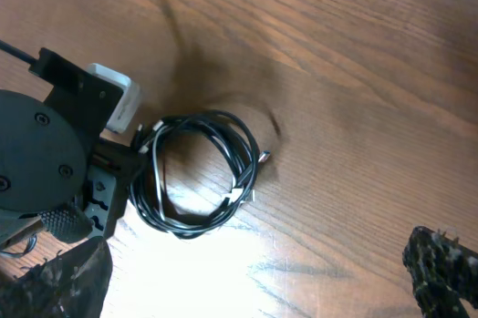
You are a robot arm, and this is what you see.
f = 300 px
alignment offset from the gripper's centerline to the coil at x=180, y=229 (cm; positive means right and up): [-7.7, -13.8]
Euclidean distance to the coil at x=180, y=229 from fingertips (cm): 24.3
